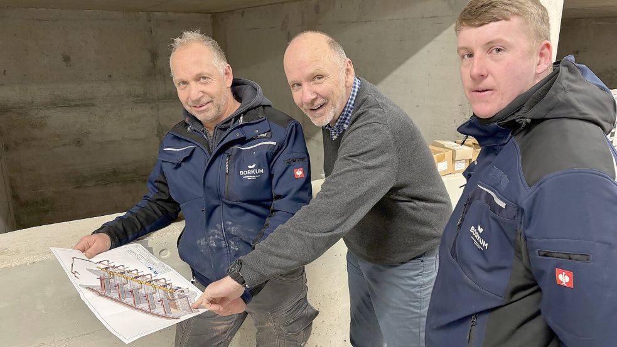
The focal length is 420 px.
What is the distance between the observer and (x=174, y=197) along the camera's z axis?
5.50ft

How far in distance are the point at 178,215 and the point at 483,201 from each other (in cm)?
137

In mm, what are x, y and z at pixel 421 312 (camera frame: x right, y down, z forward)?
(428, 528, 1601)

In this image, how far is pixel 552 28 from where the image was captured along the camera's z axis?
2.87 metres

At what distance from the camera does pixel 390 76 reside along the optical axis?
3.94 meters

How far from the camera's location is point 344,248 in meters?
2.26

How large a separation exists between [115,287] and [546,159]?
4.31ft

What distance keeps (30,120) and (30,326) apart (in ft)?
18.7

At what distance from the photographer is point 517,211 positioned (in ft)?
2.89

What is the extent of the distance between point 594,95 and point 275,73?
203 inches

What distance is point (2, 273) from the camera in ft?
5.07

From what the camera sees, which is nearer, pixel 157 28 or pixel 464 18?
pixel 464 18

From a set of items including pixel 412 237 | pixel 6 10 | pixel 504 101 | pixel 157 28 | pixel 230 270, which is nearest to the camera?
pixel 504 101

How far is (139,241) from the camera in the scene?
1.74 metres

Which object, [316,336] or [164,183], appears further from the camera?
[316,336]

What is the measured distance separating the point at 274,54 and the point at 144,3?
1.76 m

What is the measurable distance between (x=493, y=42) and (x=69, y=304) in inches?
69.4

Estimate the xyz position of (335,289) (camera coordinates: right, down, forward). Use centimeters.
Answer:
(15, 64, 232)

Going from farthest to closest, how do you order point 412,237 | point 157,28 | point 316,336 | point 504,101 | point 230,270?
point 157,28, point 316,336, point 412,237, point 230,270, point 504,101

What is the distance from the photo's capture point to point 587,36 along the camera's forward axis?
637cm

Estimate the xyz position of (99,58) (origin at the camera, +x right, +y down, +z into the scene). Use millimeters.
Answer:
(-3242, -1781, 6547)

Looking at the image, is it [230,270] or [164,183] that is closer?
[230,270]

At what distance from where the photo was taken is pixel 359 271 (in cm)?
180
